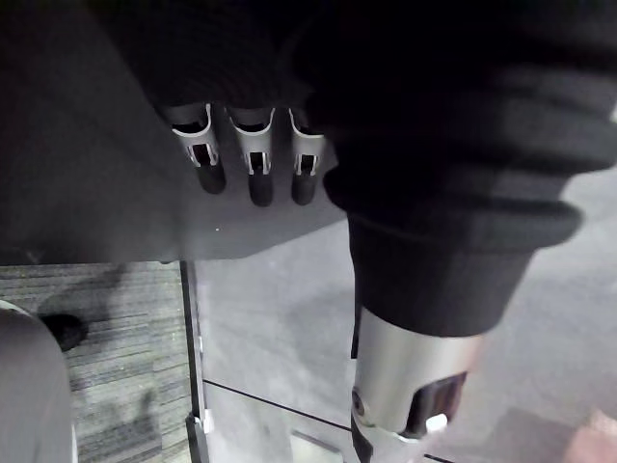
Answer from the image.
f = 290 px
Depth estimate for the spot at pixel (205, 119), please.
101 mm

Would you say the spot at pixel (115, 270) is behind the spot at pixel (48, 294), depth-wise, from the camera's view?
Yep

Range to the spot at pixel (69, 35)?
69 mm

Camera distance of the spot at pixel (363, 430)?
78 mm

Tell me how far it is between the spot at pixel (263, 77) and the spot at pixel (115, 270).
717 mm

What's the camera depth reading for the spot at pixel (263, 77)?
64 mm

